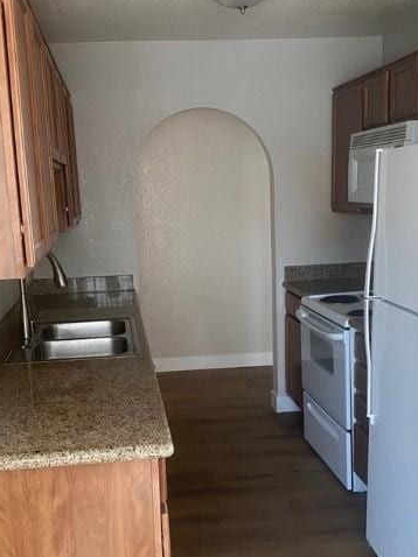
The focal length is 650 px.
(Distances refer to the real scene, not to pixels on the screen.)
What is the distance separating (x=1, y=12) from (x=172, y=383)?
13.3ft

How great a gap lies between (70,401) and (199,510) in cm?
136

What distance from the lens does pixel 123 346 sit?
10.3 feet

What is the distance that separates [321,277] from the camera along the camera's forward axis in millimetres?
4516

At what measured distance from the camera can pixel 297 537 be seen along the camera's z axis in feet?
9.57

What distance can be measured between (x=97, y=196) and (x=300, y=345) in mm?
1626

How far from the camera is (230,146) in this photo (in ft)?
18.5

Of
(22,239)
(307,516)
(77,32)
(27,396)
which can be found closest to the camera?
(22,239)

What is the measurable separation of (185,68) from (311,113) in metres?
0.88

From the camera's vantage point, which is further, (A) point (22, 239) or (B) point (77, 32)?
(B) point (77, 32)

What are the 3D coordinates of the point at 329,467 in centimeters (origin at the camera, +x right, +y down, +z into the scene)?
(68, 107, 361)

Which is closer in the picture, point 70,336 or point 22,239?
point 22,239

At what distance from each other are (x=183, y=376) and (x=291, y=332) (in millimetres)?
1466

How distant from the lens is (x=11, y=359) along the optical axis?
279cm

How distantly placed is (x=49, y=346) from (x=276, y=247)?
1873 millimetres

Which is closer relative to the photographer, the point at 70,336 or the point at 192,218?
the point at 70,336

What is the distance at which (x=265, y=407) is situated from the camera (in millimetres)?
4711

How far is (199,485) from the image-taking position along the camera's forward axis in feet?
11.4

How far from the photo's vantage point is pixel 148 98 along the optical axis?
4.18 metres

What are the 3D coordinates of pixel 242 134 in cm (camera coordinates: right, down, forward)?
(28, -121, 561)

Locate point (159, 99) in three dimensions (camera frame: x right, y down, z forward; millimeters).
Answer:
(-317, -1127, 4196)

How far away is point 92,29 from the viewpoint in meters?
3.74

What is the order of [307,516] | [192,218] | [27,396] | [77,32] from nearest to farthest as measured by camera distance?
[27,396] < [307,516] < [77,32] < [192,218]
